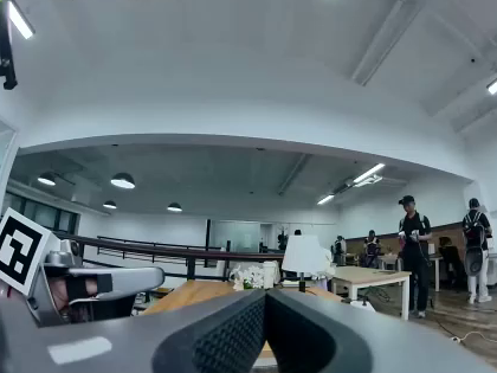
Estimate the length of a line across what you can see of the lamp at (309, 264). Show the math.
Actual size ≈ 20.0 cm
Edges: (283, 264), (326, 264)
Size in pixels = 326 − 283 = 43 px
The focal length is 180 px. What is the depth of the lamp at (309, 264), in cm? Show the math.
Depth = focal length × actual size ÷ size in pixels = 180 × 20.0 ÷ 43 = 83.7 cm
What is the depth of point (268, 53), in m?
2.02
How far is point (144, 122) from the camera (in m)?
1.59
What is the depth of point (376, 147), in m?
1.95
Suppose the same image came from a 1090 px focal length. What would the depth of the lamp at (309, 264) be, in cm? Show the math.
Depth = focal length × actual size ÷ size in pixels = 1090 × 20.0 ÷ 43 = 507.0 cm
